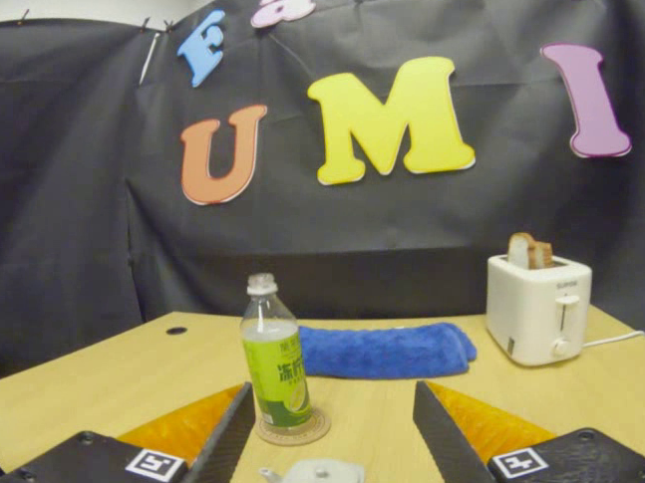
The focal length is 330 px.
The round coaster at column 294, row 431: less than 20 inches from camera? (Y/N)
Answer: Y
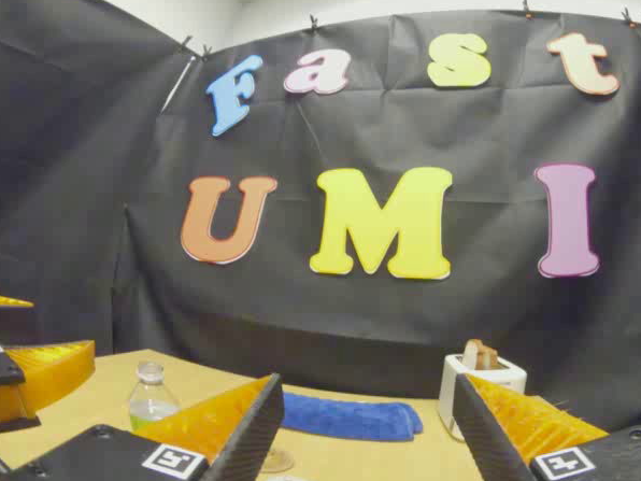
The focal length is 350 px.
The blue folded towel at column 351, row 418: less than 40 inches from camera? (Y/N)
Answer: Y
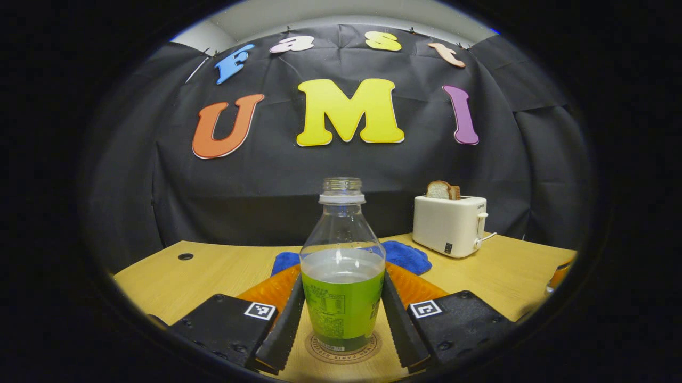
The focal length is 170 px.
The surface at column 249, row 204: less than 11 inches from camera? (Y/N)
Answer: N
